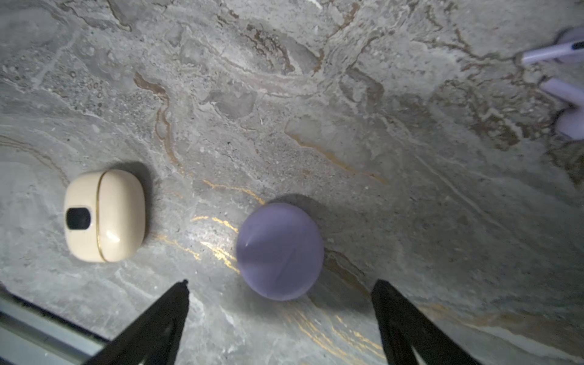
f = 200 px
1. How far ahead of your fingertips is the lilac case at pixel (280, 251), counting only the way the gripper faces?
1.7 cm
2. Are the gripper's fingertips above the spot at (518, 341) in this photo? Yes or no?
yes
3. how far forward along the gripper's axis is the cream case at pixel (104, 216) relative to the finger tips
3.5 cm
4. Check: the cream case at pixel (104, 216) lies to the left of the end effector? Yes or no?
yes
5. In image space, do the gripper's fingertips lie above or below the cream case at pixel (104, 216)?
below
